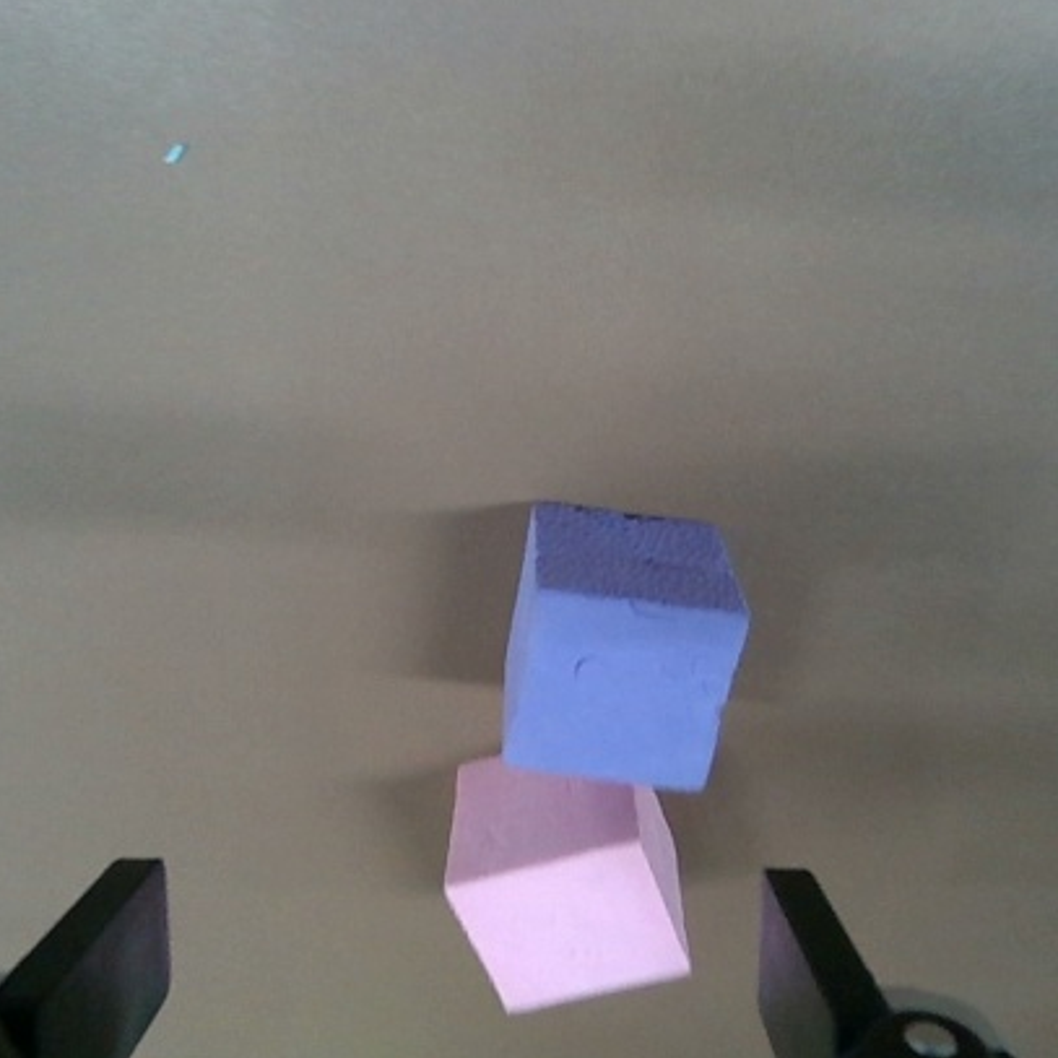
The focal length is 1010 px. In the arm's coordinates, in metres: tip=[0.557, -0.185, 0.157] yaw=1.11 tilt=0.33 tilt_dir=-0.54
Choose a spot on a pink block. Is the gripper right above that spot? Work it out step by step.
Pink block: pixel (562, 887)
Going straight down, the gripper lands at: (508, 517)
Error right in the image: about 0.016 m
Error up in the image: about -0.100 m
Image right, in the arm's axes = (cos(yaw), sin(yaw)) = (cos(1.11), sin(1.11)) = (0.445, 0.896)
Image up, in the arm's axes = (-sin(yaw), cos(yaw)) = (-0.896, 0.445)
Move = error right * image right + error up * image up = 0.016 * (0.445, 0.896) + (-0.100) * (-0.896, 0.445) = (0.097, -0.030) m
Target = tip + move = (0.557, -0.185) + (0.097, -0.030) = (0.654, -0.215) m
Distance to move = sqrt(0.097^2 + (-0.030)^2) = 0.102 m
Lined up (within 0.02 m)? 0.102 >= 0.02, so no
